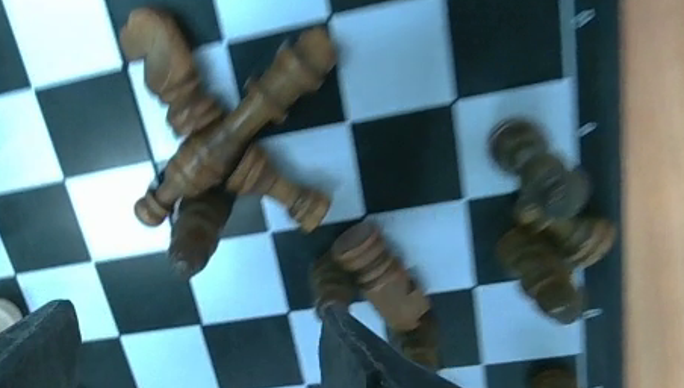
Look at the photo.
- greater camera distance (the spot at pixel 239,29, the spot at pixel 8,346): The spot at pixel 239,29
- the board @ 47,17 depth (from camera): 8 inches
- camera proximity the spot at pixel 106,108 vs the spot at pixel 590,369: The spot at pixel 106,108
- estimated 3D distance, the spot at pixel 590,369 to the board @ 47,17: 8 inches
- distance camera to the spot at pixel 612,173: 8 inches
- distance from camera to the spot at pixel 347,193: 8 inches
